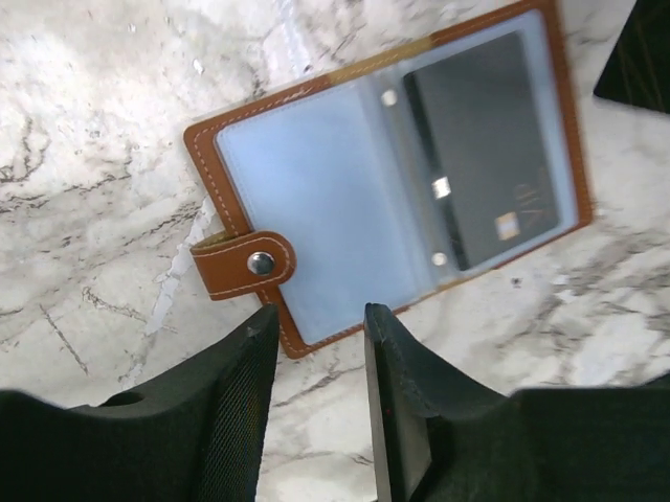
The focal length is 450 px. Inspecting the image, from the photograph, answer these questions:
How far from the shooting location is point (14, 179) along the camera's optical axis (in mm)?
159

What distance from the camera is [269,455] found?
0.211 m

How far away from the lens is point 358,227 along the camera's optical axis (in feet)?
0.615

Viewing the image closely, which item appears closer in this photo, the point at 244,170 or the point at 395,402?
the point at 395,402

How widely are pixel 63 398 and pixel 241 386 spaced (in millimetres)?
130

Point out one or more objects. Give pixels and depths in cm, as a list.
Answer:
- sleeved card [482, 157]: 18.9 cm
- card holder [314, 199]: 18.0 cm

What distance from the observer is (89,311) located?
0.176m

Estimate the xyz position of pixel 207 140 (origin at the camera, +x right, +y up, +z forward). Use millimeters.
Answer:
(-46, 40, 166)

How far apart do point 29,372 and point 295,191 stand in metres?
0.126

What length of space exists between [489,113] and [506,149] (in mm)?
17

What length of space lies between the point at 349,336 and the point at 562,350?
0.391 feet

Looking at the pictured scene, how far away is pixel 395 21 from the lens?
0.571ft

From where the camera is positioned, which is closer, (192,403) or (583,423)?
(583,423)

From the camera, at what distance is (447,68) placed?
178 millimetres

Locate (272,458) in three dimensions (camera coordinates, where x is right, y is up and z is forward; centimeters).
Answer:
(-2.9, -9.8, 21.2)

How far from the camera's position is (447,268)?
203 millimetres

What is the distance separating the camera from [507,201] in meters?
0.197

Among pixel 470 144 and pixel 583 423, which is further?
pixel 470 144
